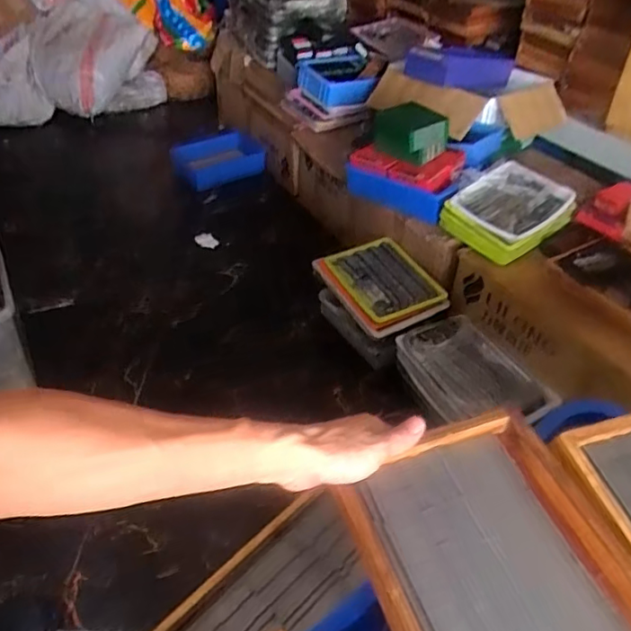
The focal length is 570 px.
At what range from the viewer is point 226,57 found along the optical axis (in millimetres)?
2096

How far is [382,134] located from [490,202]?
33.3 cm

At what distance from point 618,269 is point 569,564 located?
3.079 ft

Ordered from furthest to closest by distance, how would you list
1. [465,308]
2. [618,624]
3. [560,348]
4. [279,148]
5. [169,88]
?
[169,88] > [279,148] > [465,308] > [560,348] > [618,624]

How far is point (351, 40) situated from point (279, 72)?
26.0cm

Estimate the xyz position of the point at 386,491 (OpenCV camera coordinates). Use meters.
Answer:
(0.063, 0.155, 0.504)

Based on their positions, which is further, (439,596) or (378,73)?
(378,73)

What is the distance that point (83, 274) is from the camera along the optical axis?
161.7 cm

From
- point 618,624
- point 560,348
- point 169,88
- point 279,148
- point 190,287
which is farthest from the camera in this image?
point 169,88

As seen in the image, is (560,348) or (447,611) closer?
(447,611)

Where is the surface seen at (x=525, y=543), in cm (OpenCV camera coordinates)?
(17.6, 19.1, 47.8)

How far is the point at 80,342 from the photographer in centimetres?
142.0

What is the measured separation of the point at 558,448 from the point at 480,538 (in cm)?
12.3

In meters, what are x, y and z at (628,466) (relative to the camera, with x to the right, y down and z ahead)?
(0.305, 0.147, 0.556)

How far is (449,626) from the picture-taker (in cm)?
43.5

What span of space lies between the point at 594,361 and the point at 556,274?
7.86 inches

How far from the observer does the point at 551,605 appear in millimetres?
447

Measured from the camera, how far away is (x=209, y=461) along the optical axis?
42.2cm

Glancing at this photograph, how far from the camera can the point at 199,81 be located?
2.592 meters

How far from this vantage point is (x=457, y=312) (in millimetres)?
1327

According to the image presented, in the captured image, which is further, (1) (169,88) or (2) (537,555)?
(1) (169,88)

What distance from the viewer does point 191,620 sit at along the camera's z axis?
0.751 meters

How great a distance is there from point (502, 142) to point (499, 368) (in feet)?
2.250
